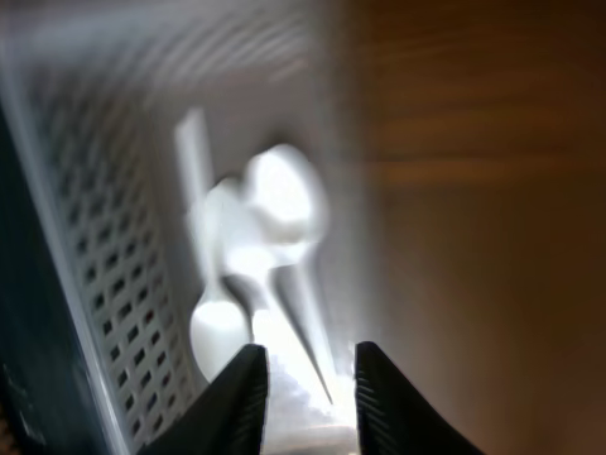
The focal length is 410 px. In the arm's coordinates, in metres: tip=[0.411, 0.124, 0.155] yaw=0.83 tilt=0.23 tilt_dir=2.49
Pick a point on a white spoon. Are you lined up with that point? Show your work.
White spoon: at (287, 201)
Spot straight below the gripper: (311, 230)
Offset right in the image ≈ -0.015 m
Offset up in the image ≈ 0.018 m
Image right, in the arm's axes = (cos(yaw), sin(yaw)) = (cos(0.83), sin(0.83)) = (0.675, 0.738)
Image up, in the arm's axes = (-sin(yaw), cos(yaw)) = (-0.738, 0.675)
Move = offset right × image right + offset up × image up = -0.015 × (0.675, 0.738) + 0.018 × (-0.738, 0.675) = (-0.023, 0.001) m
New position = tip + move = (0.411, 0.124) + (-0.023, 0.001) = (0.388, 0.125) m
Length of the move = √((-0.023)² + 0.001²) = 0.023 m
Lined up (within 0.02 m)? 0.023 ≥ 0.02, so no
